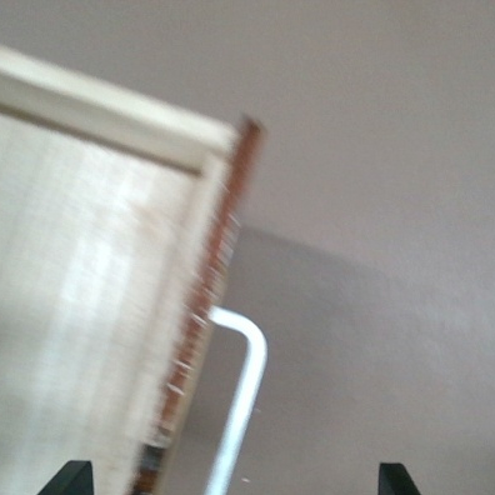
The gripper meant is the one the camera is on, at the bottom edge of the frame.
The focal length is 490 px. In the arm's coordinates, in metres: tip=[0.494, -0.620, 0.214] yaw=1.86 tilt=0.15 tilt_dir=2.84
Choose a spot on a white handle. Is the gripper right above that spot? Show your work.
White handle: at (238, 413)
Where the gripper would land: (231, 395)
Offset right in the picture ~ 0.005 m
Offset up in the picture ~ -0.014 m
Picture right, in the arm's axes = (cos(yaw), sin(yaw)) = (cos(1.86), sin(1.86)) = (-0.285, 0.958)
Picture up, in the arm's axes = (-sin(yaw), cos(yaw)) = (-0.958, -0.285)
Move = offset right * picture right + offset up * picture up = 0.005 * (-0.285, 0.958) + (-0.014) * (-0.958, -0.285) = (0.012, 0.009) m
New position = tip + move = (0.494, -0.620) + (0.012, 0.009) = (0.506, -0.611) m
Distance to move = sqrt(0.012**2 + 0.009**2) = 0.015 m
Lined up (within 0.02 m)? 0.015 < 0.02, so yes
